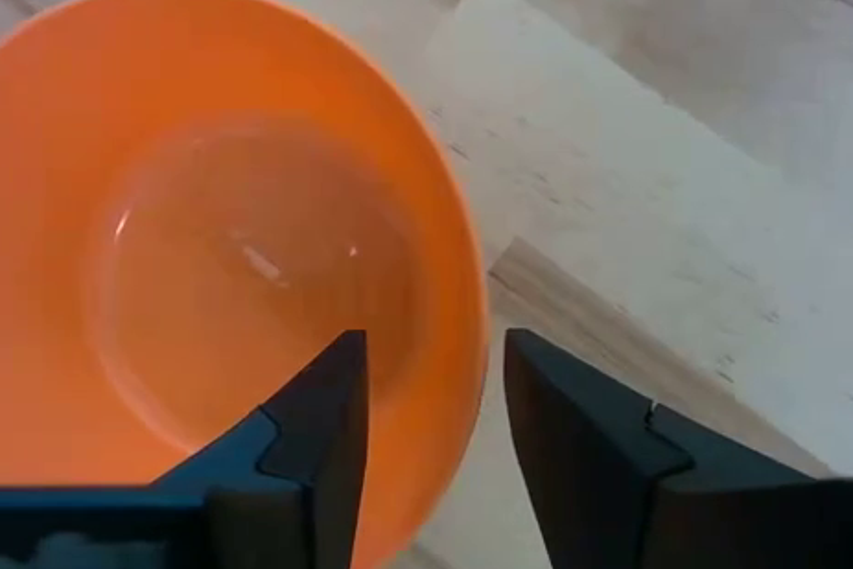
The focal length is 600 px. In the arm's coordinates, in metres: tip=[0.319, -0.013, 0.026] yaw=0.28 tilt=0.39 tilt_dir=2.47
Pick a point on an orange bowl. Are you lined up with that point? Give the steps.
Orange bowl: pixel (181, 209)
Where the gripper would land: (452, 362)
Error right in the picture: about -0.073 m
Error up in the picture: about 0.029 m
Picture right, in the arm's axes = (cos(yaw), sin(yaw)) = (cos(0.28), sin(0.28)) = (0.961, 0.276)
Picture up, in the arm's axes = (-sin(yaw), cos(yaw)) = (-0.276, 0.961)
Move = error right * picture right + error up * picture up = -0.073 * (0.961, 0.276) + 0.029 * (-0.276, 0.961) = (-0.078, 0.008) m
Goal = tip + move = (0.319, -0.013) + (-0.078, 0.008) = (0.241, -0.005) m
Distance to move = sqrt((-0.078)^2 + 0.008^2) = 0.078 m
Lined up (within 0.02 m)? 0.078 >= 0.02, so no
